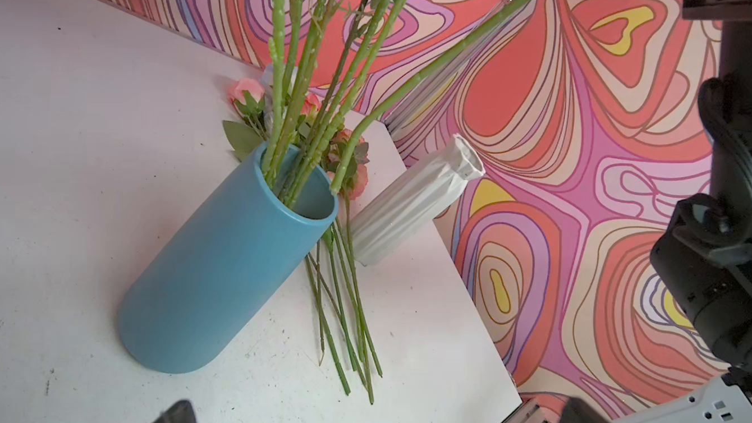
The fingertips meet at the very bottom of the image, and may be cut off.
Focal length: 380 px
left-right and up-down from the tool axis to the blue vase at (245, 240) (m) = 0.09 to the left and 0.04 down
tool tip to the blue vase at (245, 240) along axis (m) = 0.15
